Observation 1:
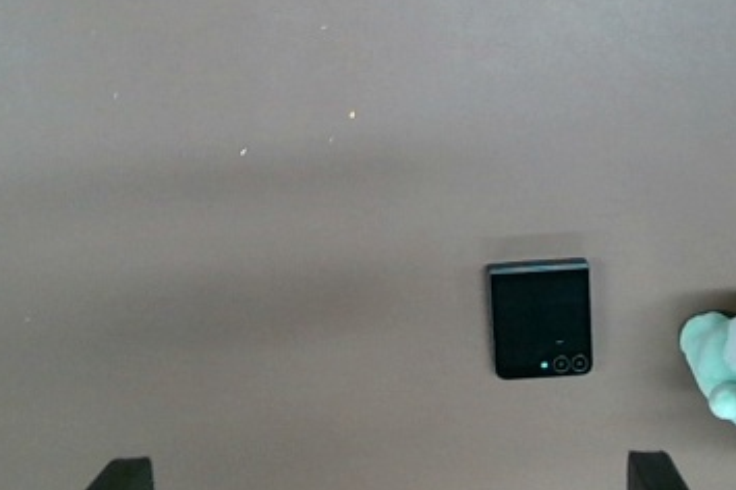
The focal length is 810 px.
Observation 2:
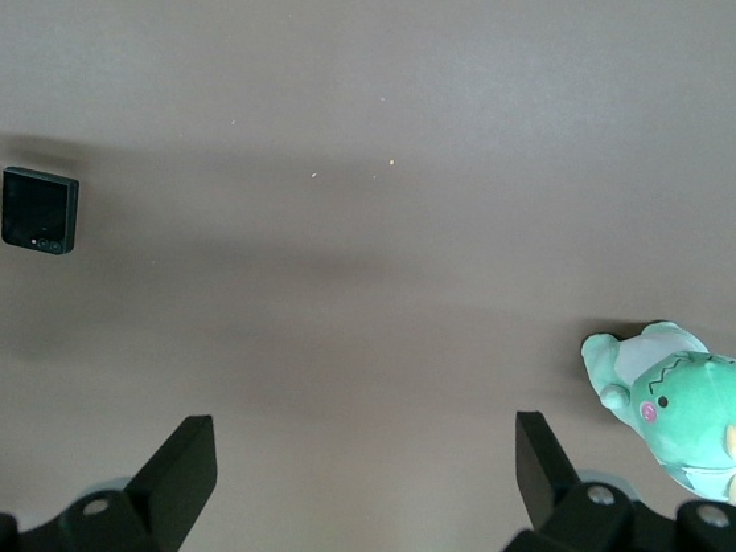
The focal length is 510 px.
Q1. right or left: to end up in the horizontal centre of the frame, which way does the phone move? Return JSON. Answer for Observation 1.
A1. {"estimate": "left"}

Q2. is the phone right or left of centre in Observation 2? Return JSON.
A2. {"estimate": "left"}

